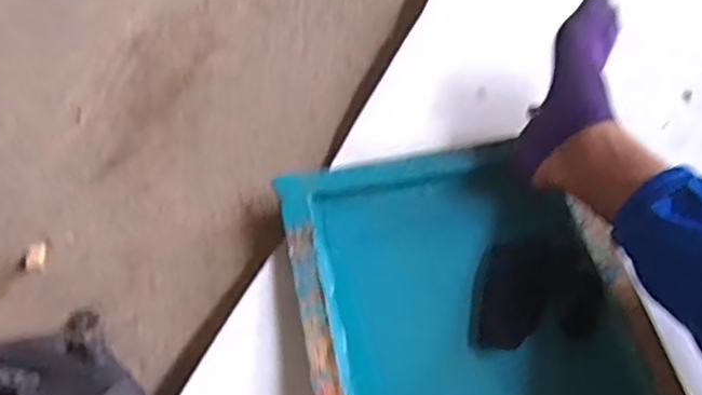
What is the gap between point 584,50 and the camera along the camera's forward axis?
735 millimetres

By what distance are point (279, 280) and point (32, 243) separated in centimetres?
33.7

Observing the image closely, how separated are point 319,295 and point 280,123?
0.313 m

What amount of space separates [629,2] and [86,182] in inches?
29.83

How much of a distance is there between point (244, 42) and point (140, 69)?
0.517 ft

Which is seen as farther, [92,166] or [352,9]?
[352,9]

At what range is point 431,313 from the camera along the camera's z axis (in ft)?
2.287

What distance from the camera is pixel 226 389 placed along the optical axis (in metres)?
0.666

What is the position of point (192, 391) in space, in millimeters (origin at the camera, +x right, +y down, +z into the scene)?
(-167, 207, 665)

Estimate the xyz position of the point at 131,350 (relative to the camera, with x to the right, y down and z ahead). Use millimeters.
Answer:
(-250, 177, 730)

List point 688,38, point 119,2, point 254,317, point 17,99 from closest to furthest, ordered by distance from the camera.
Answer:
point 254,317 < point 688,38 < point 17,99 < point 119,2

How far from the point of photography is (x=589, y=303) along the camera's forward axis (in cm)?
65.9

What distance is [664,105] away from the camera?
2.783 ft

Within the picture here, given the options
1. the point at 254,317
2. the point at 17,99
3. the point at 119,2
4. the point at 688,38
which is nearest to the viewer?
the point at 254,317

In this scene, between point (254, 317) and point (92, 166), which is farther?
point (92, 166)

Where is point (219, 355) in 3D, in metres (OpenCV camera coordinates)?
(-0.142, 0.174, 0.688)

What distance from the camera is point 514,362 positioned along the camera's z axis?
2.148ft

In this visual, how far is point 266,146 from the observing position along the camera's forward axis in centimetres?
89.1

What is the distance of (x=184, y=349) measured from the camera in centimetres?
72.5

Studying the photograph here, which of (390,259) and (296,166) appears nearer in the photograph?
(390,259)

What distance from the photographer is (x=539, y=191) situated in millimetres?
722

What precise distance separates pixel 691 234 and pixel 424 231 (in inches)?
11.39

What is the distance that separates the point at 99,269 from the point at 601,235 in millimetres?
595
